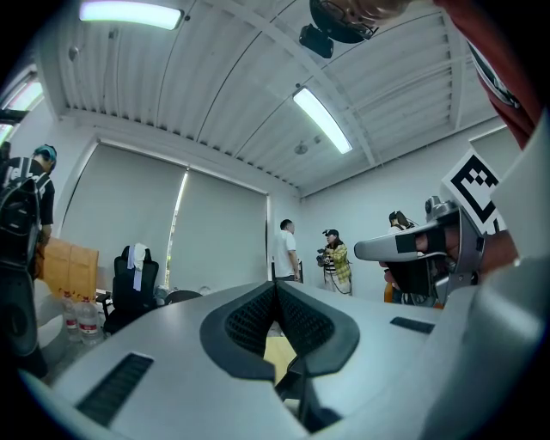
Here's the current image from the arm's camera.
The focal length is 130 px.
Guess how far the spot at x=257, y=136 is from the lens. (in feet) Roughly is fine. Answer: 7 feet.
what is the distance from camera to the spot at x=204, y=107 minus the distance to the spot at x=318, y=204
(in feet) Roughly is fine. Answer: -6 feet.
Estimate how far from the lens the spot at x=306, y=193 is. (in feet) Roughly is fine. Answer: 12 feet.
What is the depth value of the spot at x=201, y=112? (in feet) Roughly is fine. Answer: 5 feet.
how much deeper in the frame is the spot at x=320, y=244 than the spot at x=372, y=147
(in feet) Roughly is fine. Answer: 3 feet.
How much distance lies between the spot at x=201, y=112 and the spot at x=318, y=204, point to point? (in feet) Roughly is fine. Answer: 11 feet.
